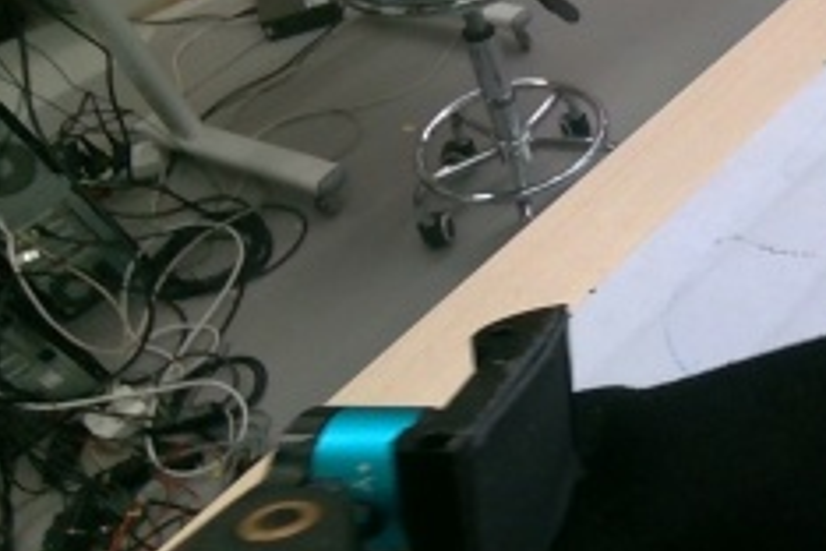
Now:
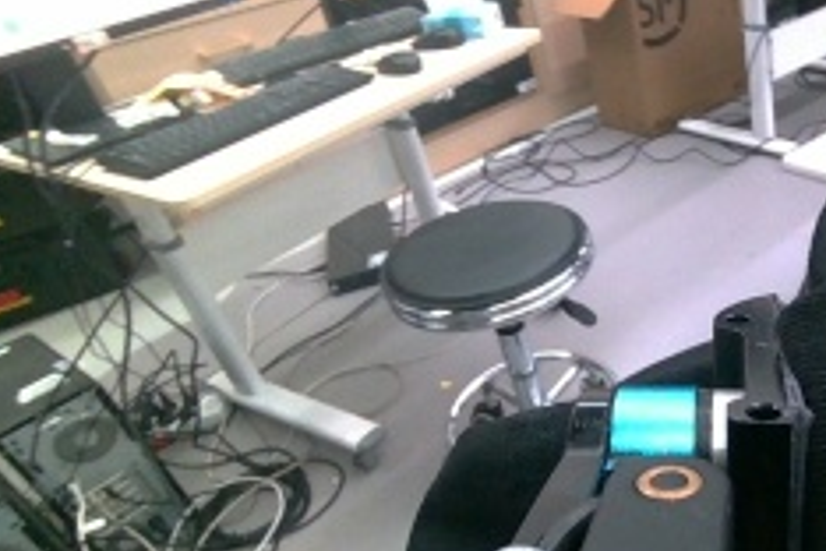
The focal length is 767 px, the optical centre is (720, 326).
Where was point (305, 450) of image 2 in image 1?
[259, 196]
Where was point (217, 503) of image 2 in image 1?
[169, 249]
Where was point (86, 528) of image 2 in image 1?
[19, 259]
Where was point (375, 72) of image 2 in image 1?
out of view
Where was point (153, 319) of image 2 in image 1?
[62, 66]
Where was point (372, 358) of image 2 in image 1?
[323, 103]
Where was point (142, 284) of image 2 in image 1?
[41, 30]
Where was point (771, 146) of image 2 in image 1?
out of view
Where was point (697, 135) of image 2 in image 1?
out of view
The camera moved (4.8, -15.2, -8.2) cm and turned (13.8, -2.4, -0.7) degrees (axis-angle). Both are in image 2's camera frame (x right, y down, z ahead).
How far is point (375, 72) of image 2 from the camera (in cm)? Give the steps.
In image 1: out of view, so can't triangulate
Depth by eye ≈ 139.4 cm
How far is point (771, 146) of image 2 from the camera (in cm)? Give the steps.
In image 1: out of view, so can't triangulate
Depth by eye ≈ 240.0 cm
